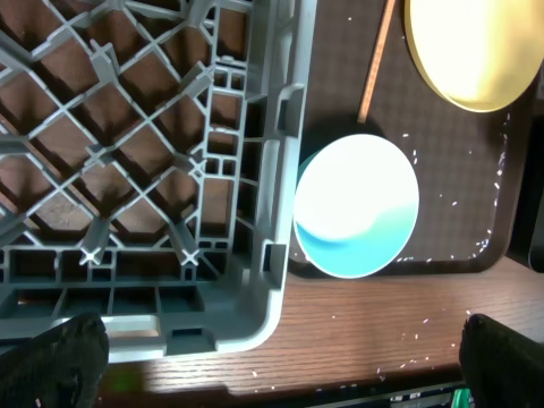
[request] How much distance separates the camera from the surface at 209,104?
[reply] Along the camera's viewing axis, the surface at 209,104 is 284 mm out.
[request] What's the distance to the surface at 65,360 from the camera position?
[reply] The surface at 65,360 lies at roughly 83 mm from the camera.
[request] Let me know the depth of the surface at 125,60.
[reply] The surface at 125,60 is at a depth of 267 mm.
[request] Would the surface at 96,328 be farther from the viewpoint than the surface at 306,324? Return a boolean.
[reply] false
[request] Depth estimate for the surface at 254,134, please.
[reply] The estimated depth of the surface at 254,134 from the camera is 293 mm.
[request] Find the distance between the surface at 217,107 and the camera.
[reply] From the lens, the surface at 217,107 is about 291 mm away.
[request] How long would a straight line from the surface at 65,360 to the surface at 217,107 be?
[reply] The real-world distance between the surface at 65,360 and the surface at 217,107 is approximately 236 mm.
